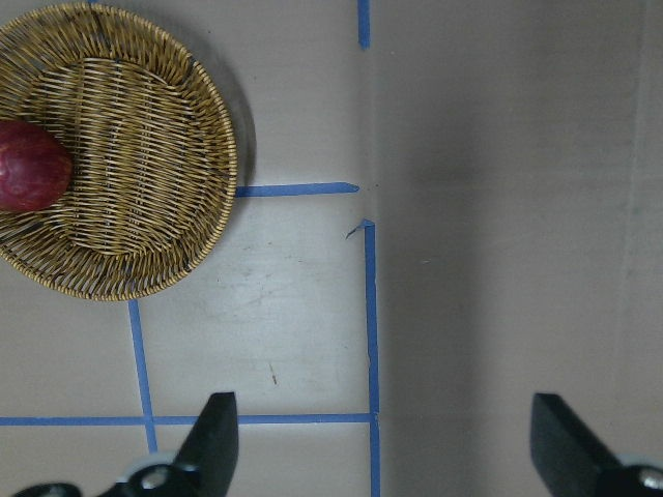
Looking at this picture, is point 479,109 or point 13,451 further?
point 13,451

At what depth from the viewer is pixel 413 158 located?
0.43 m

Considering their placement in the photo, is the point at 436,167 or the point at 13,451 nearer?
the point at 436,167

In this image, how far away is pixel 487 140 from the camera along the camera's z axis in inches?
16.90

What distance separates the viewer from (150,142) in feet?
1.43

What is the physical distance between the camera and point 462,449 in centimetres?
49.5

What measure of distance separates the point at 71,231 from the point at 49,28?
0.18 metres

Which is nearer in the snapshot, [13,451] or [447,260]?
[447,260]

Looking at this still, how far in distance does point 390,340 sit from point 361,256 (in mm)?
90

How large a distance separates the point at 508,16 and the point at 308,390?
0.39 meters

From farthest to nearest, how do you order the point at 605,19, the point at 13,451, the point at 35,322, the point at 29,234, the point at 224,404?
the point at 13,451 → the point at 35,322 → the point at 29,234 → the point at 605,19 → the point at 224,404

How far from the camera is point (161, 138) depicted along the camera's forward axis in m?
0.43

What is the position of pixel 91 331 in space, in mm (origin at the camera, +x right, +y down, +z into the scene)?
(-247, 85, 484)

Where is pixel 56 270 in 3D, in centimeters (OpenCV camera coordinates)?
(-25.8, 2.2, 44.1)

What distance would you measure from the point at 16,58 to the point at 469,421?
537 millimetres

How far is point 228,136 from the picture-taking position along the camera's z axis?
399 millimetres

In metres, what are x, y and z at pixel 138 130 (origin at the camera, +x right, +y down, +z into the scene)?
(-0.179, -0.106, 0.434)

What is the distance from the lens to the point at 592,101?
419 millimetres

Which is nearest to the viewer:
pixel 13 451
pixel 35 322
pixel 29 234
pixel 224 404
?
pixel 224 404

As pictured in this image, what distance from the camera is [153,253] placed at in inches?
17.92

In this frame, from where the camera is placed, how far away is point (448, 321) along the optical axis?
1.530 feet

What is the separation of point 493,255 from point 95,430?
17.64 inches

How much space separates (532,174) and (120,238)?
0.39 metres
